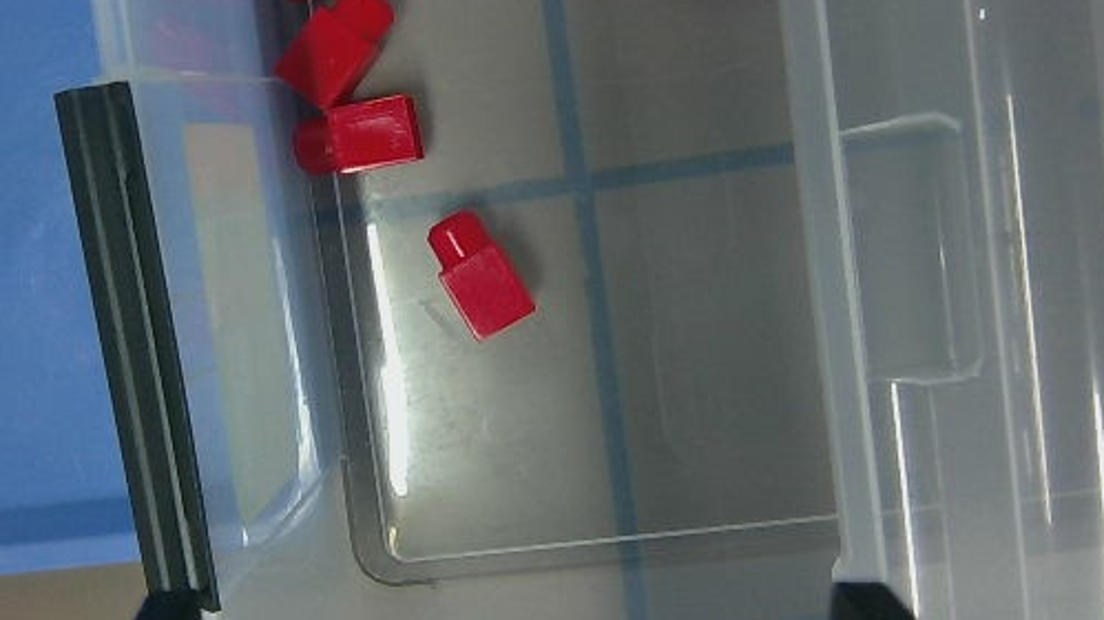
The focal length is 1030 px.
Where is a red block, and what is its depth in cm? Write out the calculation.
Position in the image: (481, 271)
Edges: (445, 220), (509, 327)
Span in the image = √((509 − 445)² + (327 − 220)²) = 125 px
True span ≈ 5.7 cm
Distance from the camera = focal length × true span ÷ span in the image = 1030 × 5.7 ÷ 125 = 47.0 cm
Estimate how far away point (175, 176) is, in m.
0.348
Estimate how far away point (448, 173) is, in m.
0.496
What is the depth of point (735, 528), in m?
0.504
